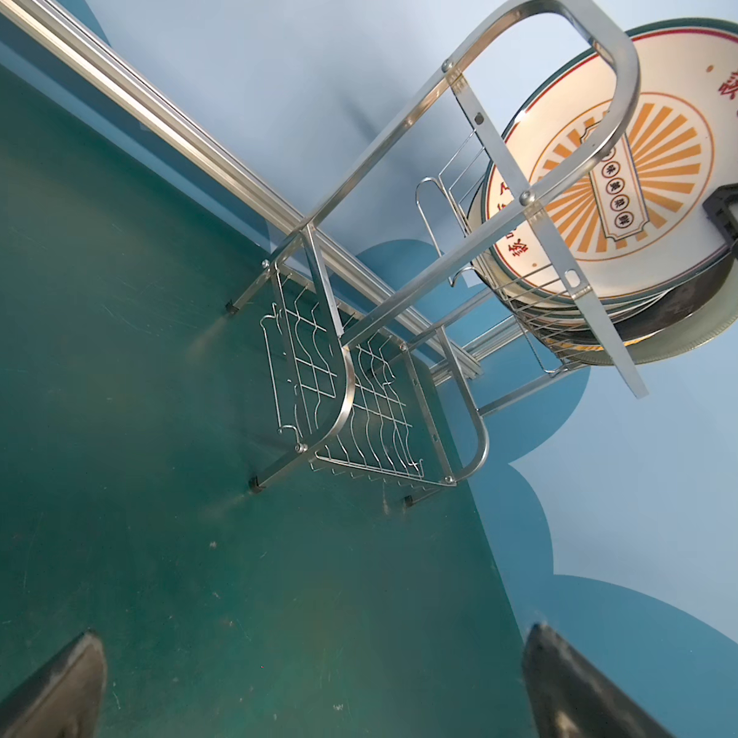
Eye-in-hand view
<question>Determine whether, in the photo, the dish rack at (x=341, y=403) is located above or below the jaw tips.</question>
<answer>above</answer>
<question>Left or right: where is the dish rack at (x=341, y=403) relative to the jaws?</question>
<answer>right</answer>
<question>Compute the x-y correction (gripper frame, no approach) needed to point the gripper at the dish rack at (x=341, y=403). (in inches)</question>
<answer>right 1.0, down 2.8</answer>
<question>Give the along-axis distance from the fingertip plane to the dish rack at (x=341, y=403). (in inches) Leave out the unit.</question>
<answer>9.9</answer>
